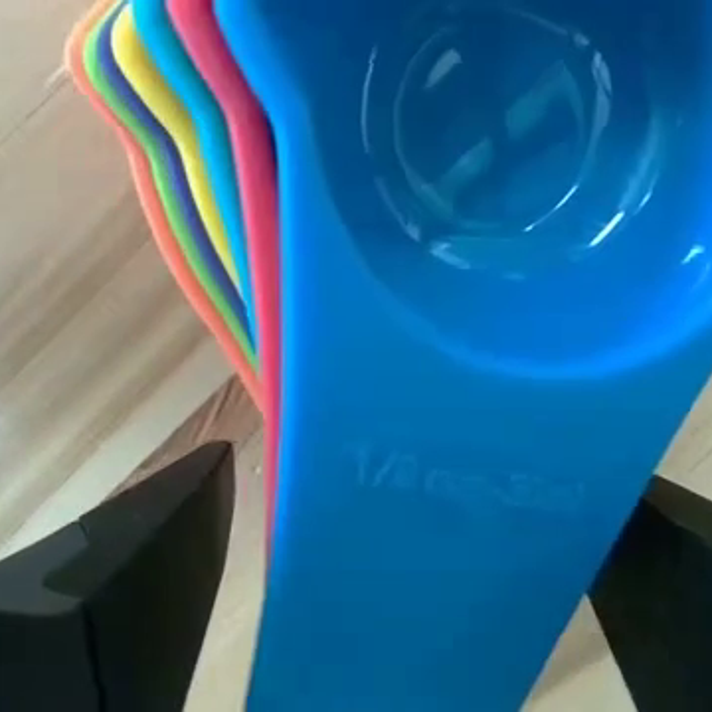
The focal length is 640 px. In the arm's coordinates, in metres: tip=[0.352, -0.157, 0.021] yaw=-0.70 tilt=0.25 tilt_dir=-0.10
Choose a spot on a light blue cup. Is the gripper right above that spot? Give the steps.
Light blue cup: at (554, 155)
Where the gripper would land: (405, 473)
Error right in the image ≈ 0.015 m
Error up in the image ≈ 0.051 m
Image right, in the arm's axes = (cos(yaw), sin(yaw)) = (cos(-0.70), sin(-0.70)) = (0.765, -0.644)
Image up, in the arm's axes = (-sin(yaw), cos(yaw)) = (0.644, 0.765)
Move = error right × image right + error up × image up = 0.015 × (0.765, -0.644) + 0.051 × (0.644, 0.765) = (0.044, 0.029) m
New position = tip + move = (0.352, -0.157) + (0.044, 0.029) = (0.396, -0.128) m
Distance to move = √(0.044² + 0.029²) = 0.053 m
Lined up (within 0.02 m)? 0.053 ≥ 0.02, so no
